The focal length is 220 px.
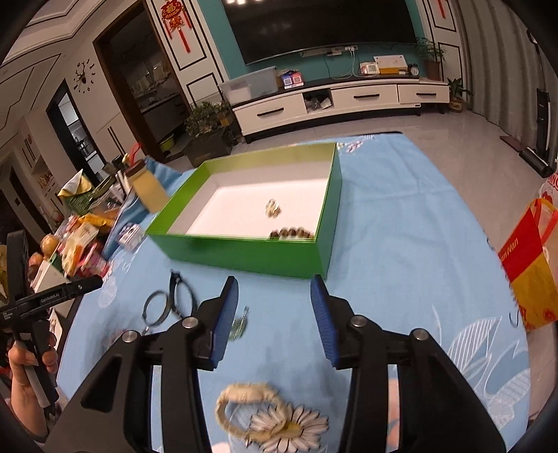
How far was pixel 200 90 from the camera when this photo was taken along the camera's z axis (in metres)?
1.74

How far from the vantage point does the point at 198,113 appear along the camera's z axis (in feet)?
5.63

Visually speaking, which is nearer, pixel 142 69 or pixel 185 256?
pixel 185 256

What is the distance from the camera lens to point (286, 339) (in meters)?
0.20

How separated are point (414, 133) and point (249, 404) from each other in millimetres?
1815

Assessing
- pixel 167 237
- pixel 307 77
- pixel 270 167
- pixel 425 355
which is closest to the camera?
pixel 425 355

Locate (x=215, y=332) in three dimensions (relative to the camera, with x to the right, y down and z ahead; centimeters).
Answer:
(-2.4, 4.2, 7.5)

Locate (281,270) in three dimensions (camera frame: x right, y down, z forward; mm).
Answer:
(6, 50, 246)

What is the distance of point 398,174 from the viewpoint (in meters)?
0.33

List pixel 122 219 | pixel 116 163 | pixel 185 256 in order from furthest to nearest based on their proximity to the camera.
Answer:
pixel 116 163
pixel 122 219
pixel 185 256

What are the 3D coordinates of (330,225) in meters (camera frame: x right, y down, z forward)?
(0.063, -0.002, 0.245)

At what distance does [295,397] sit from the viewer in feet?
0.51

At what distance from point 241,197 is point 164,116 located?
11.115 ft

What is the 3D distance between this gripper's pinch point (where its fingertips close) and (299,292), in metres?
0.12

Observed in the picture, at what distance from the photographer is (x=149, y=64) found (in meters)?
2.62

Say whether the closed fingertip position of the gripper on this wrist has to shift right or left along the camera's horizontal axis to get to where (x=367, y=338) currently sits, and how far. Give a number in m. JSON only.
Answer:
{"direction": "right", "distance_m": 0.033}

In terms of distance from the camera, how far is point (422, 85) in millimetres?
1231

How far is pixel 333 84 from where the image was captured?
4.639 feet

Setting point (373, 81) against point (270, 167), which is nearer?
point (270, 167)

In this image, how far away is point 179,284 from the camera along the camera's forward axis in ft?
0.98

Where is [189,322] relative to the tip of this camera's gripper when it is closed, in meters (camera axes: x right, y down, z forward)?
(-0.035, 0.002, -0.055)

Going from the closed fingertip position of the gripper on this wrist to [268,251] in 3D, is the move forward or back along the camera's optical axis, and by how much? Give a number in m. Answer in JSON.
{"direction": "forward", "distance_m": 0.092}

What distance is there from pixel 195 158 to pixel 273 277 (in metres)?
1.82

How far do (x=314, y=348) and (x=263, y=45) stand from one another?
2106 mm

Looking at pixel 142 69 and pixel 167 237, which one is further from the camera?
pixel 142 69

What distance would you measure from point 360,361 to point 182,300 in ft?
0.92

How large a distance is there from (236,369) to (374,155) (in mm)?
435
